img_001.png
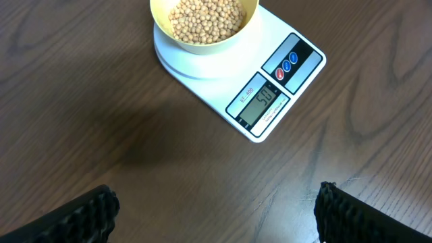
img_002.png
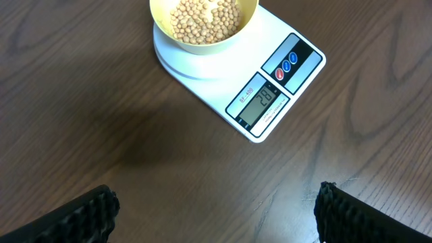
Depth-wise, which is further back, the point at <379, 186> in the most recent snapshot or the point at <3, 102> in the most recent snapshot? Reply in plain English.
Farther: the point at <3, 102> in the most recent snapshot

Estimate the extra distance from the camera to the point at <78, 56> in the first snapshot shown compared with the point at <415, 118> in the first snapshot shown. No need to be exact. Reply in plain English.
Just about 4 centimeters.

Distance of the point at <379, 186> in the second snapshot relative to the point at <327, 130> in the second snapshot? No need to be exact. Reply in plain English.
Roughly 9 centimeters.

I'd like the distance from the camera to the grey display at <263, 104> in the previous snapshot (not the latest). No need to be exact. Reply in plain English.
The depth is 28 centimeters.

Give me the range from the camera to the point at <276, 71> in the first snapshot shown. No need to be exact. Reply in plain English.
I'd say 28 centimeters.

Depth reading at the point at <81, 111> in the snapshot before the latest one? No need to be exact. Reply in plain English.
Around 31 centimeters.

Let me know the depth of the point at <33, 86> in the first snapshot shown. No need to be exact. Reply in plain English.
Roughly 32 centimeters.

